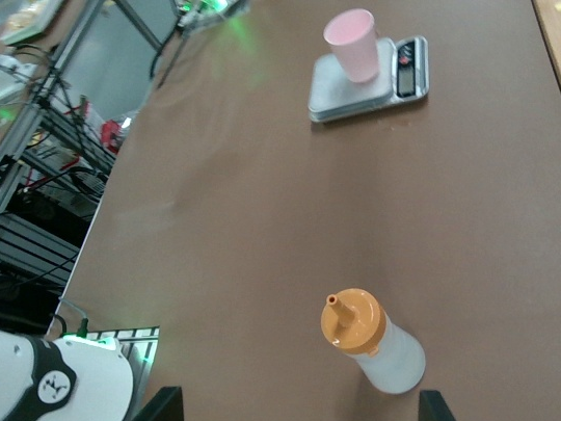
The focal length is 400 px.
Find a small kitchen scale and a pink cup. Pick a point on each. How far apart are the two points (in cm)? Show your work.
Small kitchen scale: at (401, 82), depth ≈ 64.7 cm
Pink cup: at (359, 57), depth ≈ 60.9 cm
Difference across the image ≈ 7.3 cm
Depth difference = 64.7 - 60.9 = 3.8 cm
Straight-line distance = √(difference across the image² + depth difference²) = √(7.3² + 3.8²) = 8.2 cm
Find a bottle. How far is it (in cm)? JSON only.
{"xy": [356, 326], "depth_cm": 32.1}
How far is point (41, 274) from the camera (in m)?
1.39
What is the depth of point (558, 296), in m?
0.43
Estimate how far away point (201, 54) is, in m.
1.00
